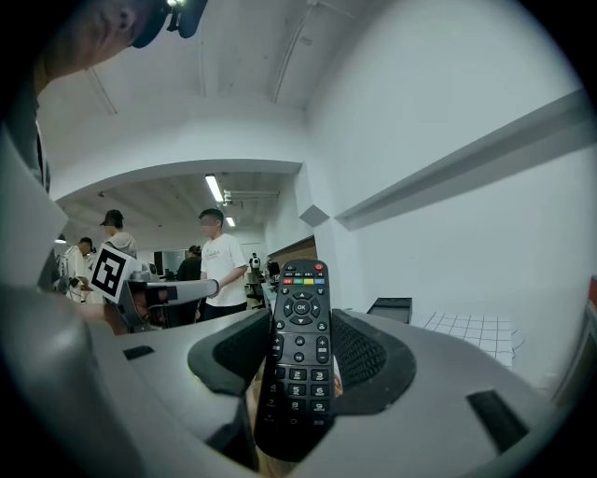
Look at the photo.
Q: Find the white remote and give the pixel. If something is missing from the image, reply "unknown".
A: unknown
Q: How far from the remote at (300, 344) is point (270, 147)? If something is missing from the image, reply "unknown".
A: 1672 millimetres or so.
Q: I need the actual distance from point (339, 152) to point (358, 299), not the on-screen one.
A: ~1370 millimetres
